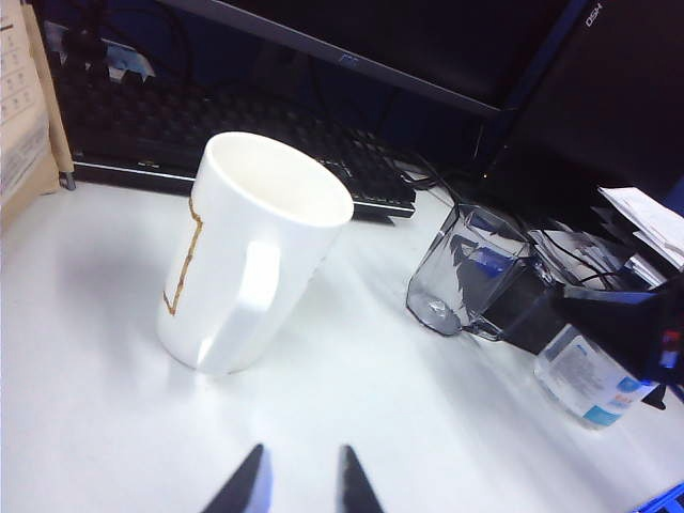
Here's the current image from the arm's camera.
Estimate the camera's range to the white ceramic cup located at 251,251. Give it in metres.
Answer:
0.228
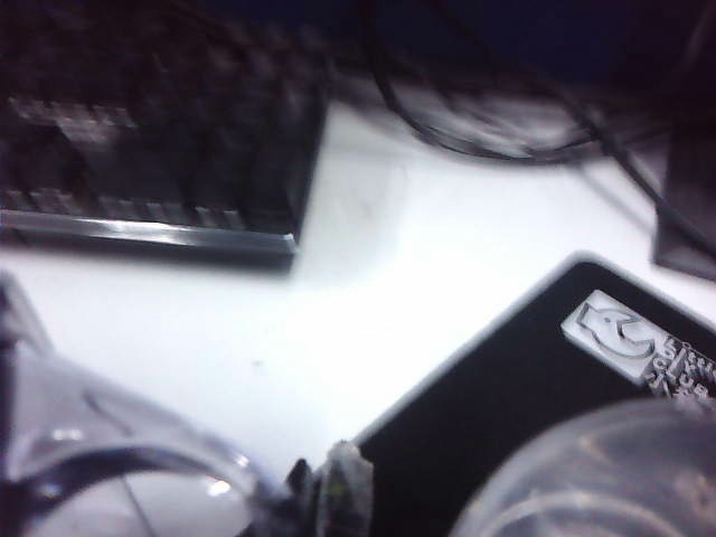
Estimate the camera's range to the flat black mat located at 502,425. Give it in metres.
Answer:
0.175
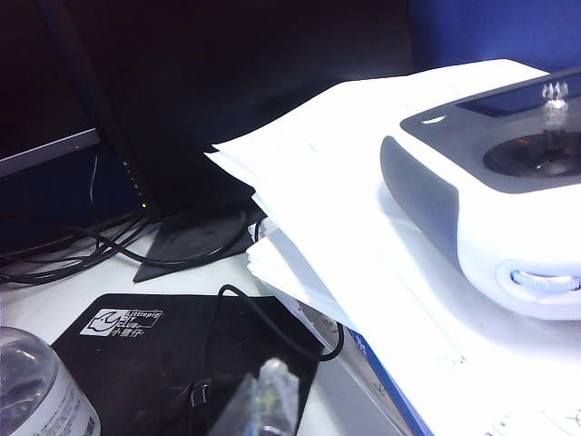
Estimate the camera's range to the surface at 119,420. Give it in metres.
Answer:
0.284
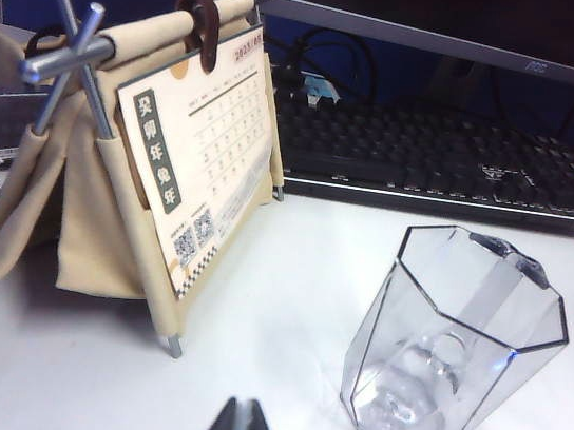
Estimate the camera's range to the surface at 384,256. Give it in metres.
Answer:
0.390
